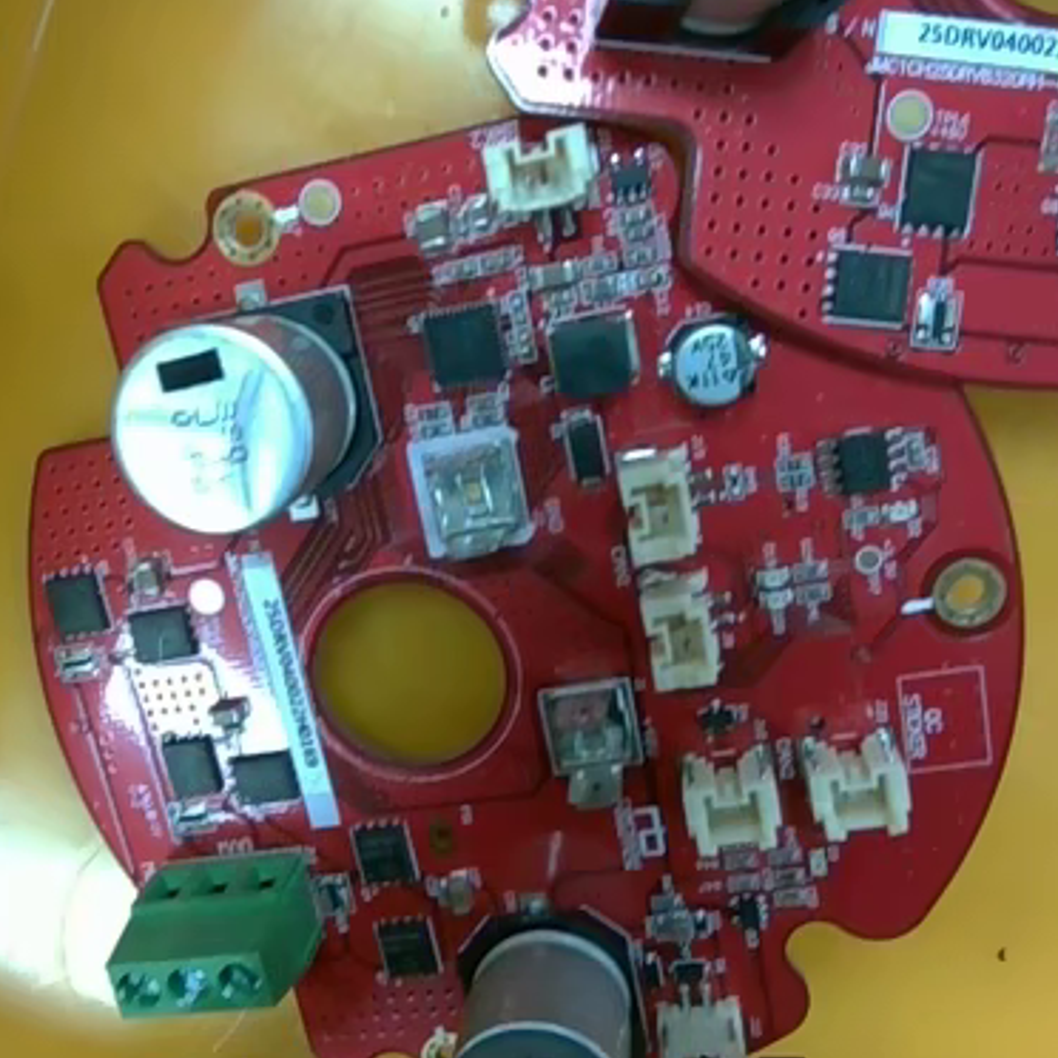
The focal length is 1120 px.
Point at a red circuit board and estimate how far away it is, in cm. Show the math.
Position in the image: (809, 607)
Endpoints: (35, 621), (1018, 559)
Span in pixels = sqrt((1018 - 35)^2 + (621 - 559)^2) = 985 px
Actual span ≈ 9.0 cm
Depth = focal length * actual span / span in pixels = 1120 * 9.0 / 985 = 10.2 cm
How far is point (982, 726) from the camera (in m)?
0.10
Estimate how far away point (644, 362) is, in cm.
9.3
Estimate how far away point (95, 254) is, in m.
0.10
